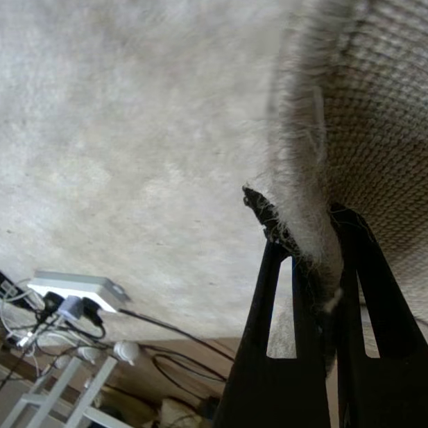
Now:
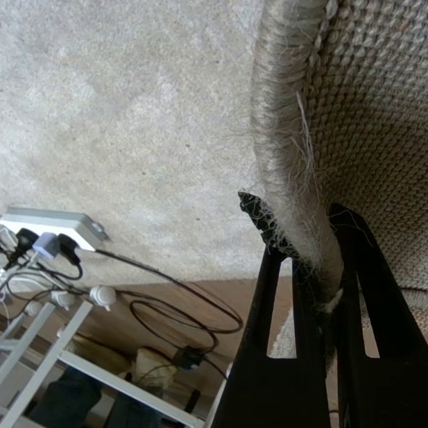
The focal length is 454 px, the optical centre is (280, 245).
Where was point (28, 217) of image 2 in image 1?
[54, 281]
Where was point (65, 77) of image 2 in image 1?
[83, 164]
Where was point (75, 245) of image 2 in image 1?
[97, 307]
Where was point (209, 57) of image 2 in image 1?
[210, 149]
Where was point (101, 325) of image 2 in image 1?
[127, 376]
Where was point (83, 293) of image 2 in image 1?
[108, 348]
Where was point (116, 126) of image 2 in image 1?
[130, 204]
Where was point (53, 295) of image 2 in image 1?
[79, 350]
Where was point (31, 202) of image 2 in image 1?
[57, 267]
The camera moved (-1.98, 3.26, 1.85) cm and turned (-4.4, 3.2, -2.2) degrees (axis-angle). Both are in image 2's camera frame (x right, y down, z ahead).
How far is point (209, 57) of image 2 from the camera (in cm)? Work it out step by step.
Match in image 1: (210, 149)
Lens distortion: small
Corrected for the turn = (210, 149) rotated by (4.4, -3.2, 2.2) degrees = (187, 107)
Shift in y = 107 − 57 = 50 px
Pixels from centre = 107 − 245 = -138 px
Depth = (focal length × move down − pixels from centre × move ahead) / shift = (454 × 3.26 − (-138) × 1.85) / 50 = (1480.04 − (-255.3)) / 50 = 1735.34 / 50 = 34.7 cm
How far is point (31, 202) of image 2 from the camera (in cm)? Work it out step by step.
Match in image 1: (57, 267)
Lens distortion: small
Corrected for the turn = (57, 267) rotated by (4.4, -3.2, 2.2) degrees = (25, 223)
Shift in y = 223 − 202 = 21 px
Pixels from centre = 223 − 245 = -22 px
Depth = (focal length × move down − pixels from centre × move ahead) / shift = (454 × 3.26 − (-22) × 1.85) / 21 = (1480.04 − (-40.7)) / 21 = 1520.74 / 21 = 72.4 cm
